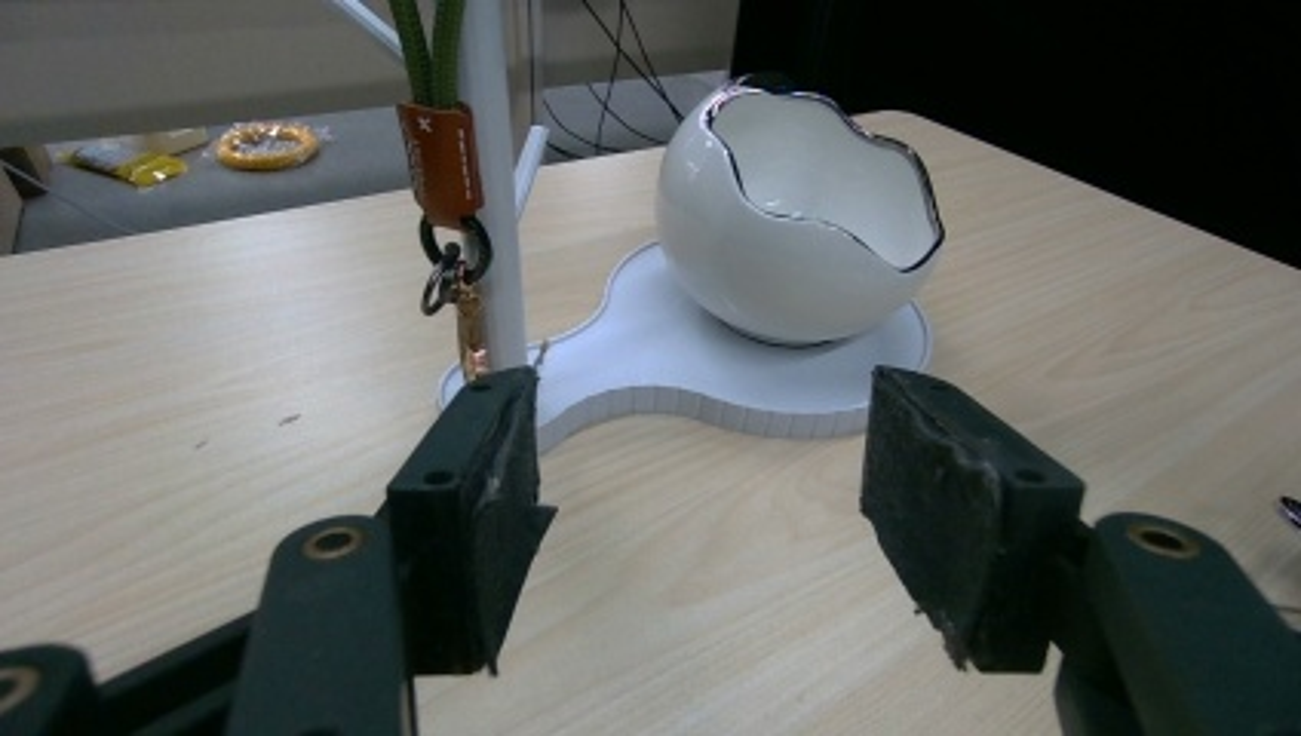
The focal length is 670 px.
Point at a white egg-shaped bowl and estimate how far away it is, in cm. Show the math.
Pixel: (771, 277)
Endpoints: (670, 147), (915, 293)
Apparent size = sqrt((915 - 670)^2 + (293 - 147)^2) = 285 px
Real size: about 12.2 cm
Depth = focal length * real size / apparent size = 670 * 12.2 / 285 = 28.7 cm
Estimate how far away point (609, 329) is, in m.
0.321
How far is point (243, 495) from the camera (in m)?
0.245
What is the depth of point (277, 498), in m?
0.246
